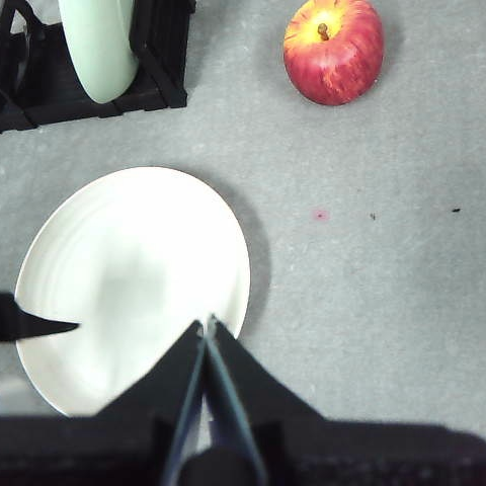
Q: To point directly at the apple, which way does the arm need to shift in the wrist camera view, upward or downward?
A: up
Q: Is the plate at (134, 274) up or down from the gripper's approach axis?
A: down
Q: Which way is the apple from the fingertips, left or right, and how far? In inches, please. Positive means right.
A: 3.3
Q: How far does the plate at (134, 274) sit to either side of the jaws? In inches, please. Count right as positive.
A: -2.5
